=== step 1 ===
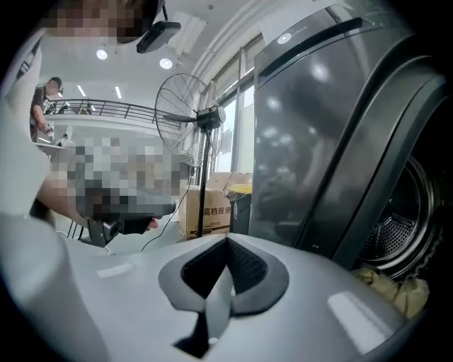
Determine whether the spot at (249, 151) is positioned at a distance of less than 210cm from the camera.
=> yes
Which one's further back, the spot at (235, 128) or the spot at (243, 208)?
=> The spot at (235, 128) is further.
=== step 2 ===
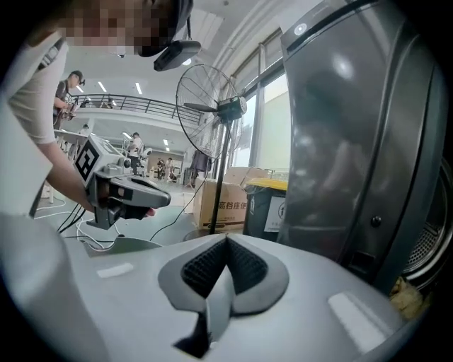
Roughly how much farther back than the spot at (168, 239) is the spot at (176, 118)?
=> By about 306.2cm.
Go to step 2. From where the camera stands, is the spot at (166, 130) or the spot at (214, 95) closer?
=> Should be the spot at (214, 95).
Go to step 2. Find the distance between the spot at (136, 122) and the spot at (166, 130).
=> Straight line: 125.9cm.
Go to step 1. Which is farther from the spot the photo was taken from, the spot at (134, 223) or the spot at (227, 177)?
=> The spot at (227, 177) lies farther out.
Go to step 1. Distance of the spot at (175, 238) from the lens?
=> It's 83.8cm away.
